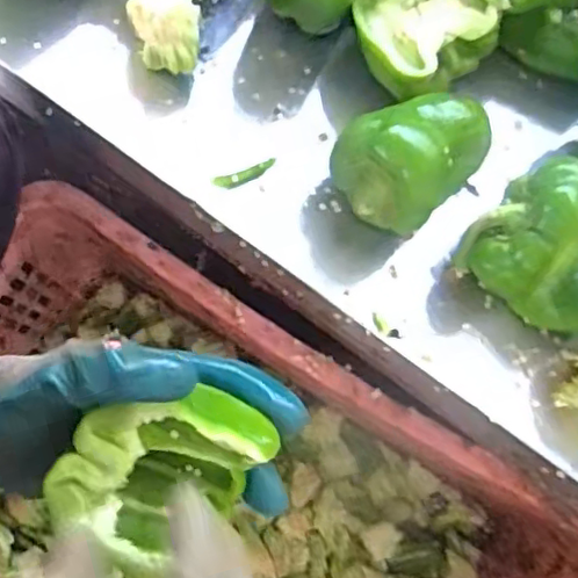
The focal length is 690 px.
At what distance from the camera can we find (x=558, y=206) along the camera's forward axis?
412mm

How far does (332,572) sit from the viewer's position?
2.091ft

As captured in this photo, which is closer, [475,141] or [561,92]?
[475,141]

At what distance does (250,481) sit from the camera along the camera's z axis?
1.135 ft

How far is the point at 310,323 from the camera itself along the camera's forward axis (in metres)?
0.481

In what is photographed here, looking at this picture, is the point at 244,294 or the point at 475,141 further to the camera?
the point at 244,294

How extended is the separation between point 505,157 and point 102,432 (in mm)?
339

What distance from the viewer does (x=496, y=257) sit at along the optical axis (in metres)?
0.430

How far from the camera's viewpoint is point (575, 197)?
0.410 meters

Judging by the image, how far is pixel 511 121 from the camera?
0.512 metres

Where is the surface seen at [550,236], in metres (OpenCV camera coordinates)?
(0.138, -0.027, 0.415)

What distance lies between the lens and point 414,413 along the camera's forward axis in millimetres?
484

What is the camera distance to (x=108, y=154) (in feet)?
1.514

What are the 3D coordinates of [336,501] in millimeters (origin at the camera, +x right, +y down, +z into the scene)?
(39, 195, 636)

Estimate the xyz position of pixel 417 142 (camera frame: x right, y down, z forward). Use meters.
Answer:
(0.066, -0.080, 0.408)

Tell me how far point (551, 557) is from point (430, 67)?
1.341ft

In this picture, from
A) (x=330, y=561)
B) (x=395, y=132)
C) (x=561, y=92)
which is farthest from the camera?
(x=330, y=561)

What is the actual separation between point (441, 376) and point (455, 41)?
0.204 meters

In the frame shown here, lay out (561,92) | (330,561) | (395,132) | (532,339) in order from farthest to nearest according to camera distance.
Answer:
1. (330,561)
2. (561,92)
3. (532,339)
4. (395,132)

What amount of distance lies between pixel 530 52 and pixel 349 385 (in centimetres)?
25.1

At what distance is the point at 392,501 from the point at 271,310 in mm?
305

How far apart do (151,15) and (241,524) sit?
16.70 inches
